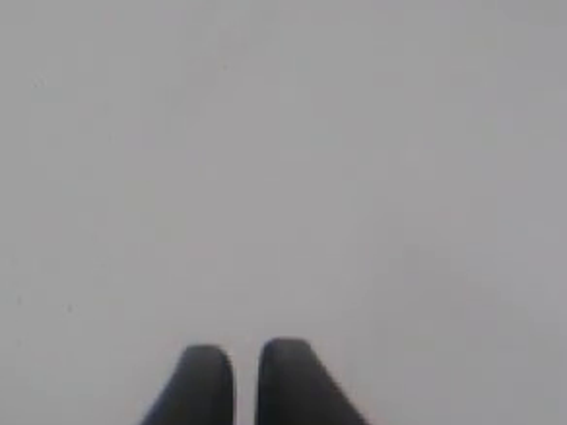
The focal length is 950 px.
What's the z-distance of pixel [416, 365] from the camera? ~75.4 cm
Pixel [224, 233] — depth? ~71.7 cm
Please tell me the depth of pixel [72, 389] as seen from the camera. ~69.2 cm
For this image, determine the depth of pixel [550, 136]. ~75.0 cm
How far apart, point to point, are pixel [72, 389] and pixel [416, 365]? ~26.4 cm
Tell me if pixel [511, 418] is nearer to the camera than 50 cm. Reply YES or NO. NO
If I'm looking through this camera, how far away is pixel [536, 140]? ~74.9 cm
What distance is pixel [133, 255] from the camera at? ~70.5 cm
